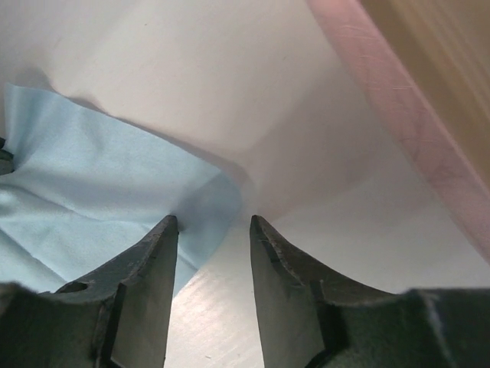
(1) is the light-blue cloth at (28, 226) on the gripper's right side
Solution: no
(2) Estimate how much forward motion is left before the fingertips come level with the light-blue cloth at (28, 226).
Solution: 0.006 m
